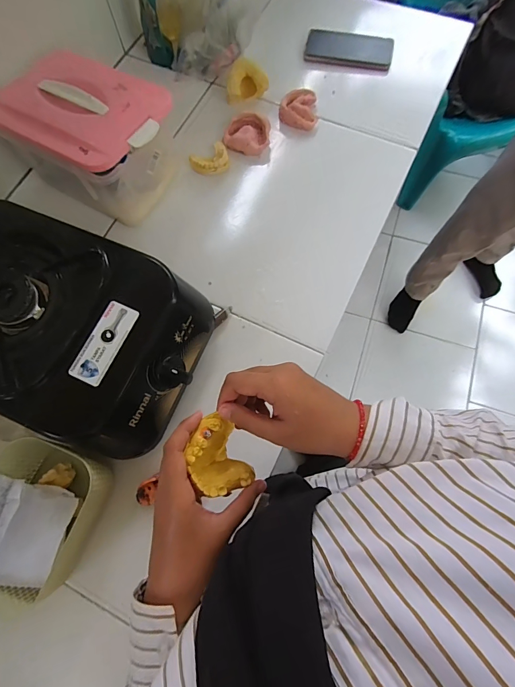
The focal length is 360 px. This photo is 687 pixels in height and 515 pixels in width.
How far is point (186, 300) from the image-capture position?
463 mm

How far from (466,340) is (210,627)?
4.781 feet

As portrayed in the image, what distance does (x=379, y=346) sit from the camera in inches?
53.89

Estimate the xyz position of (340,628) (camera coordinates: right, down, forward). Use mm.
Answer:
(42, 145, 185)

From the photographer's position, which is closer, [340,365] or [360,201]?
[360,201]

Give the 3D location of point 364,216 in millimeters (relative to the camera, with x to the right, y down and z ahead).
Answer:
(189, -225, 641)

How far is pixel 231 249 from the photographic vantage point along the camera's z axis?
2.066 feet

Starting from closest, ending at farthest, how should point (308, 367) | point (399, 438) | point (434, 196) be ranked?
point (399, 438) < point (308, 367) < point (434, 196)

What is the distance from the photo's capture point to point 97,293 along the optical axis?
43.4cm

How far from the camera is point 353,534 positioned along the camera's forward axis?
0.731ft

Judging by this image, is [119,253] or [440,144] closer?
[119,253]

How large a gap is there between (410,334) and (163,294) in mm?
1153

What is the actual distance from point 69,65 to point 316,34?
45.6cm

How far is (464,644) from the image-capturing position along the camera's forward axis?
15.6cm

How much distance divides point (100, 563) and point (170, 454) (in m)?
0.262

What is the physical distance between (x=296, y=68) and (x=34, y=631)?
0.956m

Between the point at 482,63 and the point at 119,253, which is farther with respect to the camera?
the point at 482,63

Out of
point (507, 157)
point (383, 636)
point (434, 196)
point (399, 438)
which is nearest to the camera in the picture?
point (383, 636)

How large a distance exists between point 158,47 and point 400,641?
0.871 metres

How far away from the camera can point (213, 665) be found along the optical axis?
0.190 meters

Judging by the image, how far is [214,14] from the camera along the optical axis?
0.593m

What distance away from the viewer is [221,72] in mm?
676

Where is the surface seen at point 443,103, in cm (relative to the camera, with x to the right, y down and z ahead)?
(58.3, -75.5, 113.9)
